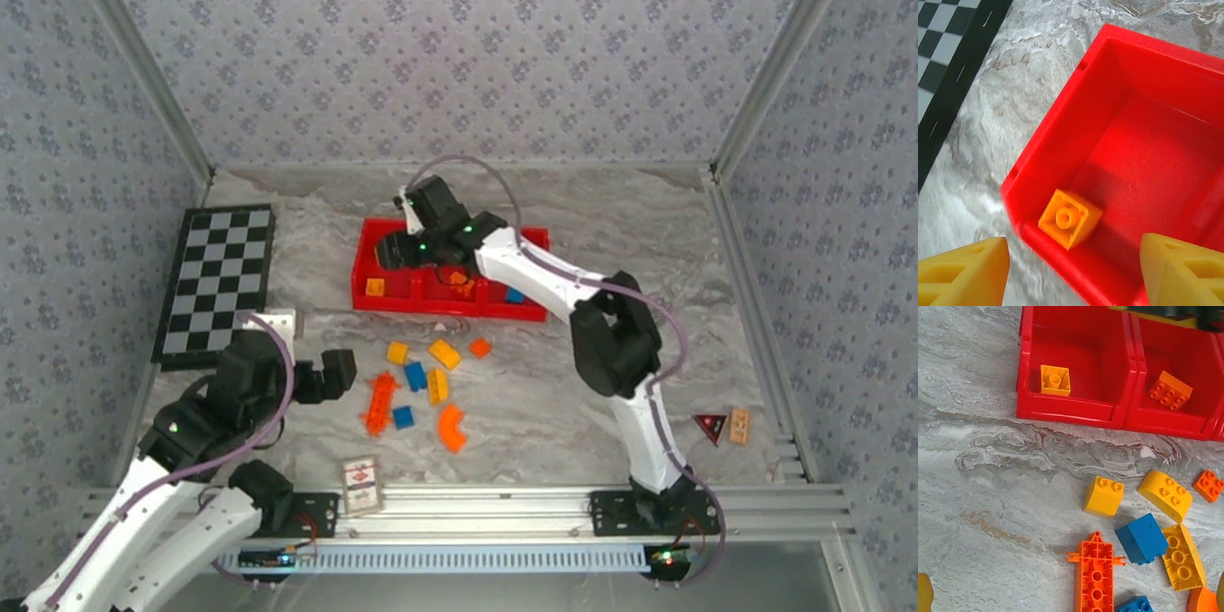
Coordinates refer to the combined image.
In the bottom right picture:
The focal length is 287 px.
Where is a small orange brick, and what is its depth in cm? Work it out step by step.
Pixel: (1209, 485)
Opposite edges: (1199, 476), (1219, 495)
Size in pixels = sqrt((1219 - 1199)**2 + (495 - 476)**2) = 28 px
Actual size ~ 3.2 cm
Distance = focal length * actual size / size in pixels = 287 * 3.2 / 28 = 32.8 cm
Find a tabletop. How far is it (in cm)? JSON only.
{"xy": [942, 496], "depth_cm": 27.6}
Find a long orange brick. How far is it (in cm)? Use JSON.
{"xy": [1095, 594], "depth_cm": 26.5}
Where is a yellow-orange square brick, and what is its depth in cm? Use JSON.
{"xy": [1055, 379], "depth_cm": 31.3}
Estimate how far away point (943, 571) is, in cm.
25.3
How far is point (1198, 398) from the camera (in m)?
0.368
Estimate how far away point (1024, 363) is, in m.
0.274
